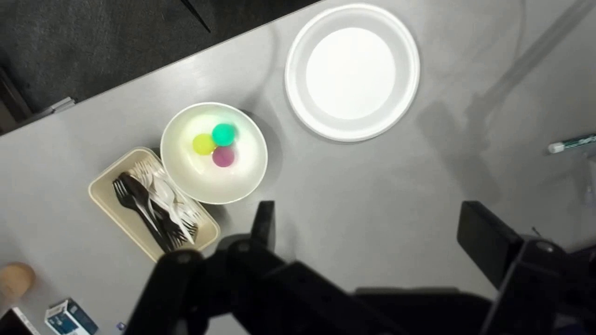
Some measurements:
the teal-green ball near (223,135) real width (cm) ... 4.0
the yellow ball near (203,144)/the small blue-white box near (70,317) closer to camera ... yellow ball
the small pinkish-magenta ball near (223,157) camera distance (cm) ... 59.4
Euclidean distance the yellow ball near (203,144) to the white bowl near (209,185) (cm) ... 7.6
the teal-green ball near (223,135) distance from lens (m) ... 0.585
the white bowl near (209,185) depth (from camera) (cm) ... 61.1
